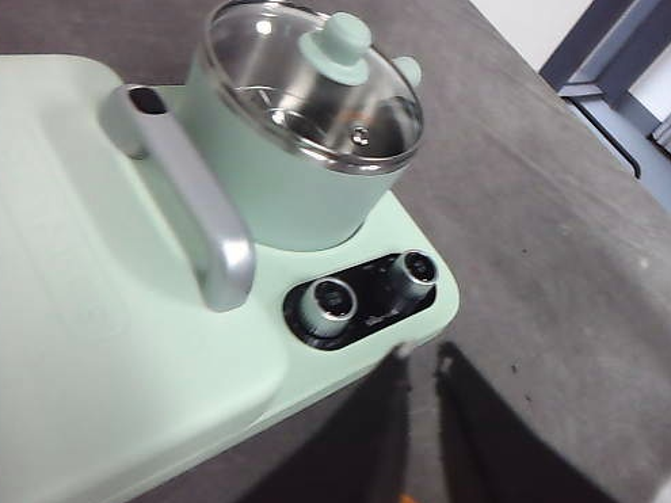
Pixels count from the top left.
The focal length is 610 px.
the lid major axis length	15.4 cm
depth to the lid	41.5 cm
